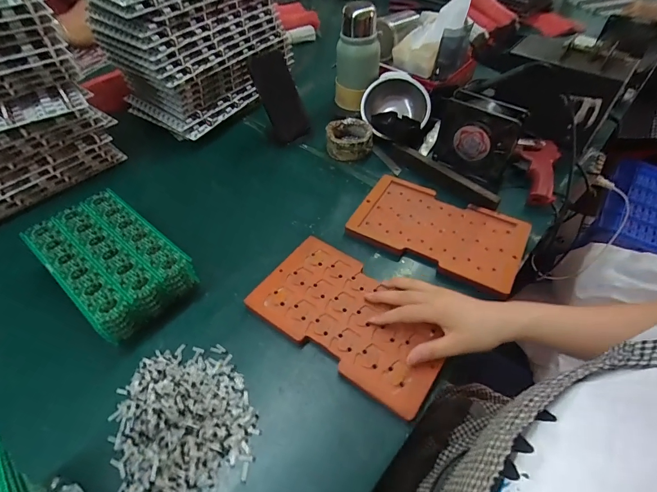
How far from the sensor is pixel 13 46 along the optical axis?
0.47 meters

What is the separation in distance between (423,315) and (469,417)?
18.3cm

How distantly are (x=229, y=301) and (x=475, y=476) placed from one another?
0.34 meters

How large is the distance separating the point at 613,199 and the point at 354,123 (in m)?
0.80

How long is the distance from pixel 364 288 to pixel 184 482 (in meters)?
0.28

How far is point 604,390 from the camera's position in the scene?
9.42 inches

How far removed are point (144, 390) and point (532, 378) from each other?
0.56 metres

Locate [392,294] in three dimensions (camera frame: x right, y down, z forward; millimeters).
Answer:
(79, 59, 443)

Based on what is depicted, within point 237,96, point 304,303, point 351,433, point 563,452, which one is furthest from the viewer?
point 237,96

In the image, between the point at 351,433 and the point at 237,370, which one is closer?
the point at 351,433

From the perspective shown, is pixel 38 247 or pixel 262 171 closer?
pixel 38 247

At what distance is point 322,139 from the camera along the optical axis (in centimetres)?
70.4

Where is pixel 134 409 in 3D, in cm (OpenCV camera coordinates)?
(-20.6, 17.4, 38.2)

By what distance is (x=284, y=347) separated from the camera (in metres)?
0.44

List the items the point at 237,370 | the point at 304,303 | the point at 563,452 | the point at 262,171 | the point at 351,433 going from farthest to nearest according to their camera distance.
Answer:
the point at 262,171 > the point at 304,303 > the point at 237,370 > the point at 351,433 > the point at 563,452

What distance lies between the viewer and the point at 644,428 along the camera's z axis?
209mm

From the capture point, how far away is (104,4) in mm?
559

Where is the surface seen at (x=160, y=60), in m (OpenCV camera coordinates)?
(-0.266, -0.293, 0.568)

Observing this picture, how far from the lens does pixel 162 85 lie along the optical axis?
0.60 meters

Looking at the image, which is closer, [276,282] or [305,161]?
[276,282]

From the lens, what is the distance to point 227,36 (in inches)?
25.49

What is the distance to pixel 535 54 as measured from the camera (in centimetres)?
64.1

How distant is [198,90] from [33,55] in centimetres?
23.0
